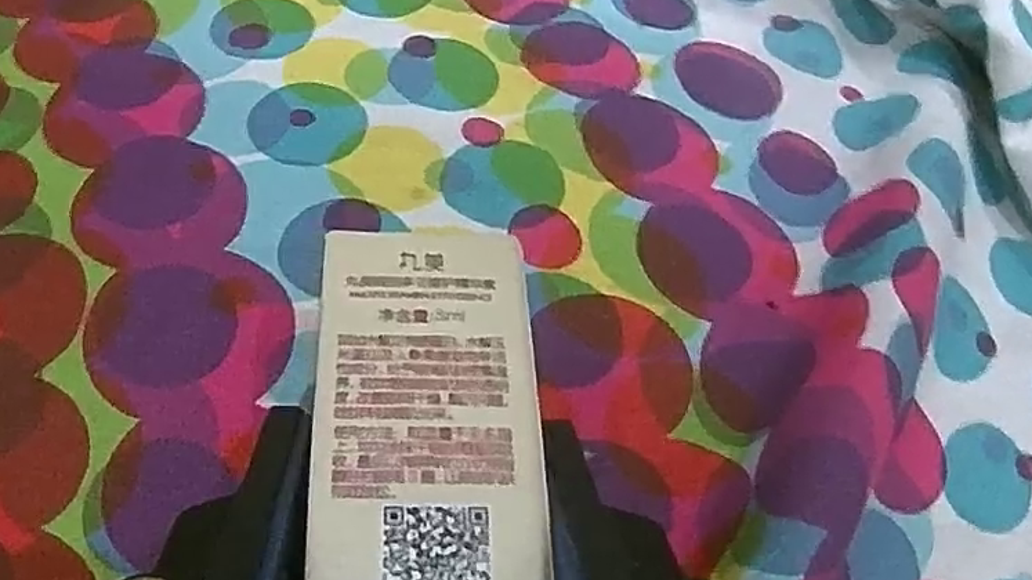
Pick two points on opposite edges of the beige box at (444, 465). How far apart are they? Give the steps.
Actual size ≈ 2.9 cm
Edges: (308, 465), (545, 465)
Size in pixels = 545 − 308 = 237 px
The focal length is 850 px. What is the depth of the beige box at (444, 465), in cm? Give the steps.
Distance from the camera = focal length × actual size / size in pixels = 850 × 2.9 / 237 = 10.4 cm
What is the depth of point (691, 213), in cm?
16.8
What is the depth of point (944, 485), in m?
0.131
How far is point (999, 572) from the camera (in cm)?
11.9
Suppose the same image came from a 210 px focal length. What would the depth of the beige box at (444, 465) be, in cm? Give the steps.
Distance from the camera = focal length × actual size / size in pixels = 210 × 2.9 / 237 = 2.6 cm
